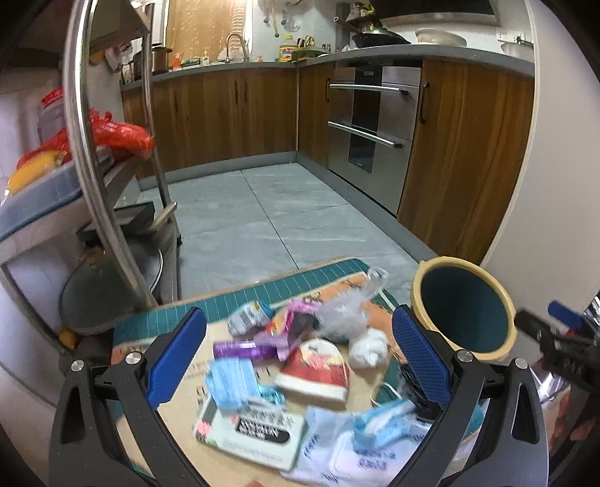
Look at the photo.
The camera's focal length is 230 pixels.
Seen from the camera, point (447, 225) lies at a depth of 63.9 centimetres.
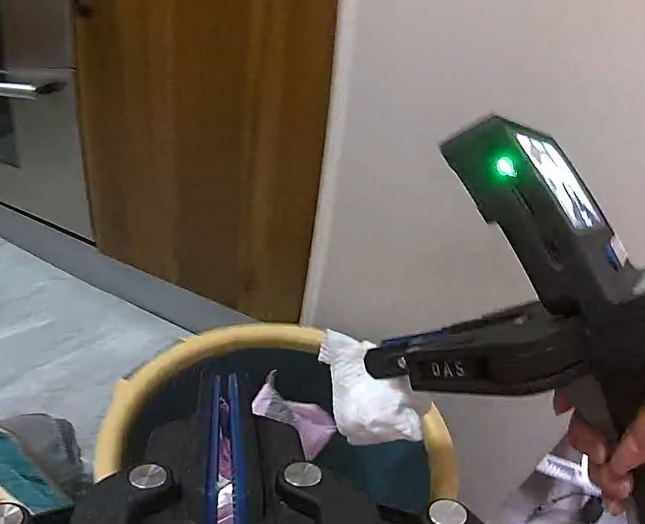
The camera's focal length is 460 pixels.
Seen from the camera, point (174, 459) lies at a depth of 8.2 centimetres.
